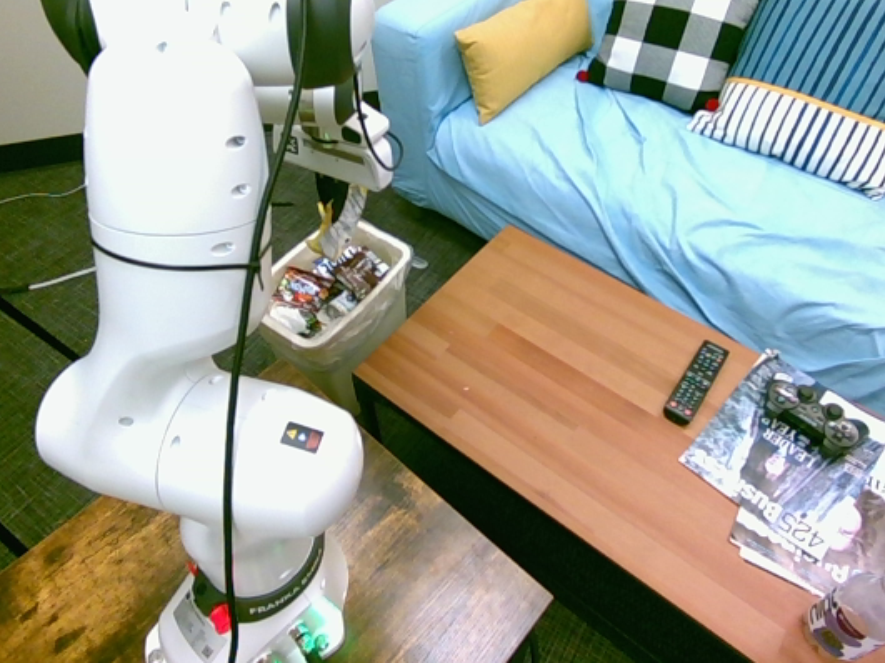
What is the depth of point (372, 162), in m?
0.955
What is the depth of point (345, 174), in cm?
99.9
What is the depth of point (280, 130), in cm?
101.0
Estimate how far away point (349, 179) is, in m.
1.001
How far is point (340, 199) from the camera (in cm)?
106.0
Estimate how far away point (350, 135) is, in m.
0.934
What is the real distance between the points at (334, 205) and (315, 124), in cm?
23.0
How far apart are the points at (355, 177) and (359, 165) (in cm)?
2.3
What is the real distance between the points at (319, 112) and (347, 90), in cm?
4.5
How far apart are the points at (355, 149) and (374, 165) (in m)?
0.035
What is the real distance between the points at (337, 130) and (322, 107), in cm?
11.6
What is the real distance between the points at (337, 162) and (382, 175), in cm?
7.5
